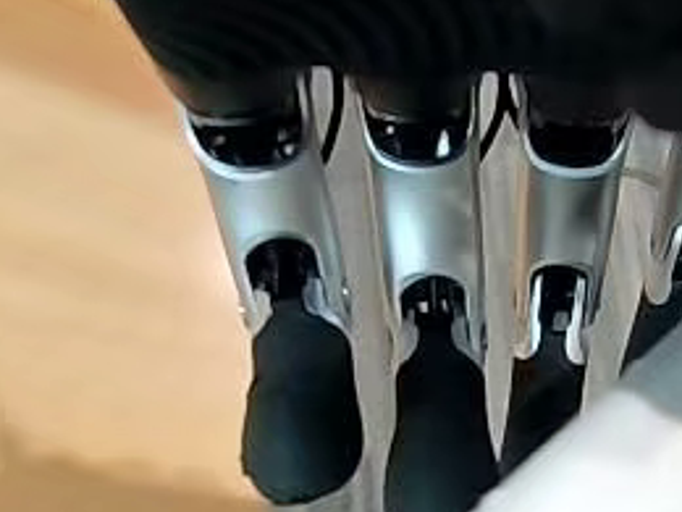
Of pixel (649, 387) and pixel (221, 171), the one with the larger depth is pixel (221, 171).
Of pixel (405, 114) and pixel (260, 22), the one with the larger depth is pixel (405, 114).
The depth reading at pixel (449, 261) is 132 mm.
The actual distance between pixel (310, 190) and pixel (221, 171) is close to 13 mm.
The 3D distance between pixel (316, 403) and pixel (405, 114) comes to 40 mm.
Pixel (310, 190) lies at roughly 125 mm from the camera.
